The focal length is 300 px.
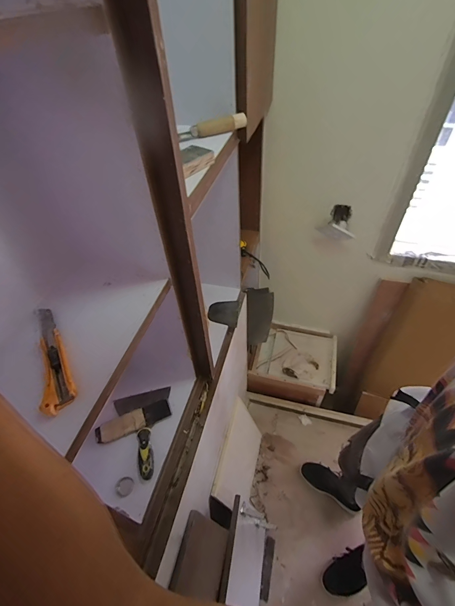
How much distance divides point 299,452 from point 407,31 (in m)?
1.50

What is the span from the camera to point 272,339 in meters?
1.58

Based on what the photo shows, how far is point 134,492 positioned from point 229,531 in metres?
0.44

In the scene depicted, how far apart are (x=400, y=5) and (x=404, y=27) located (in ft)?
0.15

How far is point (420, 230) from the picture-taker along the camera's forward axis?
218.9cm

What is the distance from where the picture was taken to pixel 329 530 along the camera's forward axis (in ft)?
3.97

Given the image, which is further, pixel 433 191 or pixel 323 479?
pixel 433 191

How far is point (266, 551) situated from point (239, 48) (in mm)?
1564

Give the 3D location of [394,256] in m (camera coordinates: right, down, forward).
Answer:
(0.666, -0.184, 1.208)

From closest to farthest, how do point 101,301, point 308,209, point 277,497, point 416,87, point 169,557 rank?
point 101,301, point 169,557, point 416,87, point 308,209, point 277,497

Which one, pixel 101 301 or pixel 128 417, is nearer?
pixel 101 301

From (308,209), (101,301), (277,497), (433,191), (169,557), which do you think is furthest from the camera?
(433,191)

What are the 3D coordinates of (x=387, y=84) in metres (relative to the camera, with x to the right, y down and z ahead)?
(0.437, -0.598, 0.827)

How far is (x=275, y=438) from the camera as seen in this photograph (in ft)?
4.68

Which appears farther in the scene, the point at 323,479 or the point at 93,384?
the point at 323,479

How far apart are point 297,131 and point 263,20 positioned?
29.8 cm

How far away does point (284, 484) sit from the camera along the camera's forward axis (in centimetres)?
131.7

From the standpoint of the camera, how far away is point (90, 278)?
523mm

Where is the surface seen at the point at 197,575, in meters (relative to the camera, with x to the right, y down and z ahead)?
(-0.070, 0.642, 0.715)

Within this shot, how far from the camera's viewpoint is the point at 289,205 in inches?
45.66

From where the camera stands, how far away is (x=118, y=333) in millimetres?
529

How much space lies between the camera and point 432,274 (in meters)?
1.19

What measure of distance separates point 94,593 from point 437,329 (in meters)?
1.46
